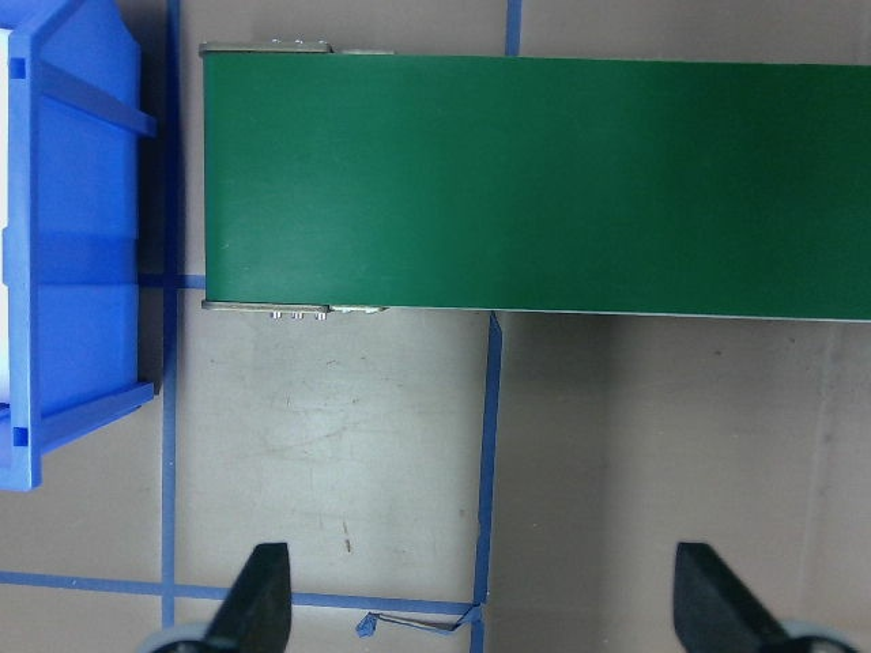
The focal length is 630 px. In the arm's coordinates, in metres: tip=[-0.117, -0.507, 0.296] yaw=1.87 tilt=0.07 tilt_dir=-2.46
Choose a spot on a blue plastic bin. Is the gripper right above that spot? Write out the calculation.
Blue plastic bin: at (76, 123)
Where the gripper would land: (470, 387)
Error right in the image ≈ -0.228 m
Error up in the image ≈ 0.172 m
Image right, in the arm's axes = (cos(yaw), sin(yaw)) = (cos(1.87), sin(1.87)) = (-0.295, 0.956)
Image up, in the arm's axes = (-sin(yaw), cos(yaw)) = (-0.956, -0.295)
Move = error right * image right + error up * image up = -0.228 * (-0.295, 0.956) + 0.172 * (-0.956, -0.295) = (-0.097, -0.269) m
Target = tip + move = (-0.117, -0.507) + (-0.097, -0.269) = (-0.214, -0.776) m
Length of the move = sqrt((-0.097)^2 + (-0.269)^2) = 0.286 m
Lined up (within 0.02 m)? 0.286 >= 0.02, so no
